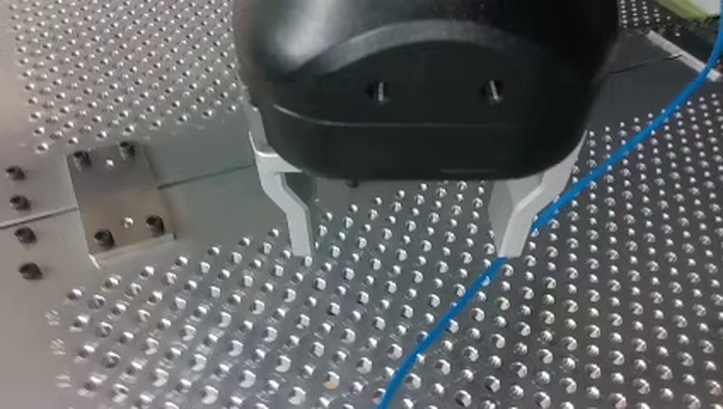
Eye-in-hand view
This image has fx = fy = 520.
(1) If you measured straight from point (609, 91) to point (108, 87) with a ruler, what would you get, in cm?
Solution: I get 46.3 cm.
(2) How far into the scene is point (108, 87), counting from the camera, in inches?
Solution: I'd say 16.9 in.
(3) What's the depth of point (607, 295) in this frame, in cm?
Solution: Roughly 34.2 cm.
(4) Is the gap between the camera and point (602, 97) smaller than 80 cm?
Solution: yes
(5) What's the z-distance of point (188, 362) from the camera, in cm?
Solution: Looks like 27.8 cm.
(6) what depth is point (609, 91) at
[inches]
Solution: Around 20.3 in.
